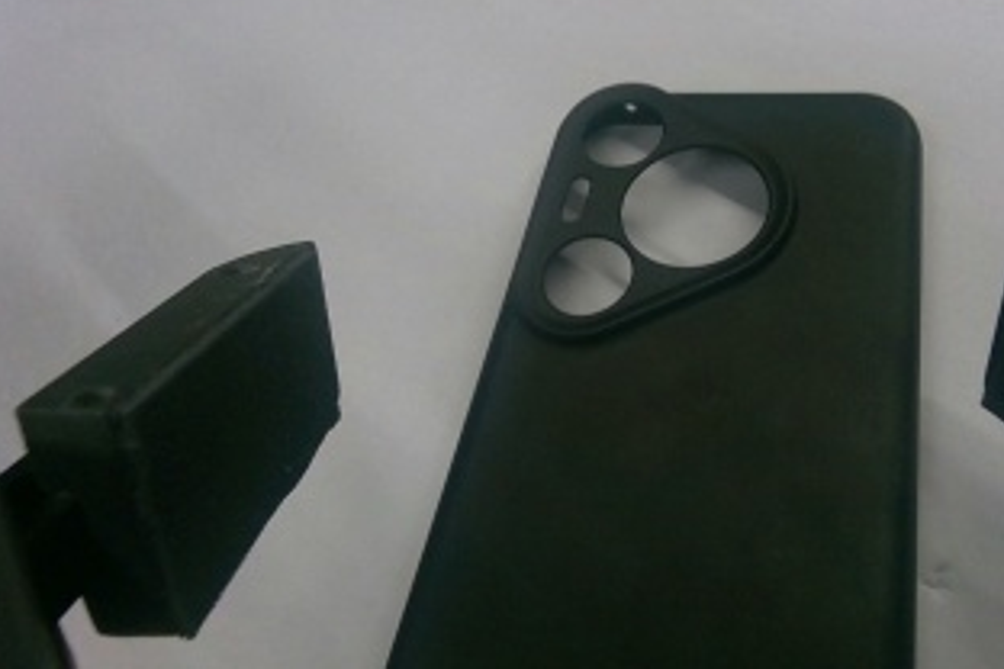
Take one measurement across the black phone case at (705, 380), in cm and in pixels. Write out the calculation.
Actual size ≈ 7.3 cm
Endpoints: (482, 377), (916, 384)
Apparent size = √((916 - 482)² + (384 - 377)²) = 434 px
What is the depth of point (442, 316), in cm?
14.9
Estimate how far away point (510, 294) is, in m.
0.136
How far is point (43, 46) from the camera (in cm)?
26.0
